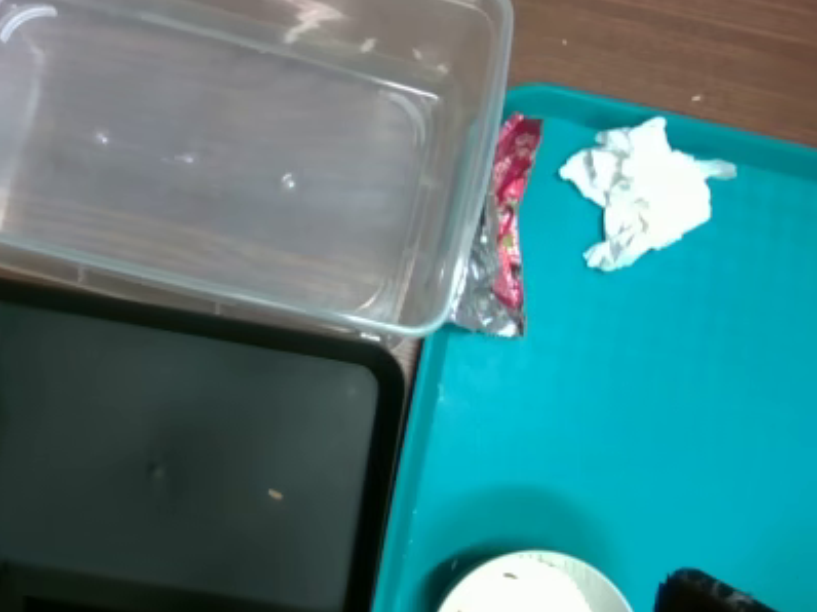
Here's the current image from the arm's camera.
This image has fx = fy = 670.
Which half of the frame is the worse place to drop a tool that must not touch the white tissue, left or right?
Right.
After a quarter turn to the right, which edge would the white tissue be closer to, the top or bottom?
Bottom.
Which edge of the photo, left or right, is the teal tray at (x=655, y=440) farther from?
Left.
